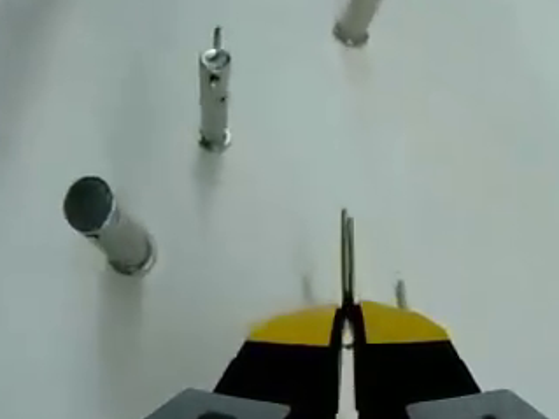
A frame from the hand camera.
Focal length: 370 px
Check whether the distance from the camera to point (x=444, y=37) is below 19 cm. no
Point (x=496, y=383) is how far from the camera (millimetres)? 173 mm
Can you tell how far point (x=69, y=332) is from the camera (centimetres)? 15.5 cm
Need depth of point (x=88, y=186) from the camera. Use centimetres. 11.5 cm
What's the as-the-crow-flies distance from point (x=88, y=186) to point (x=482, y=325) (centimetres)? 20.6 cm
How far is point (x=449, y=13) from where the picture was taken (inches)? 11.1 in
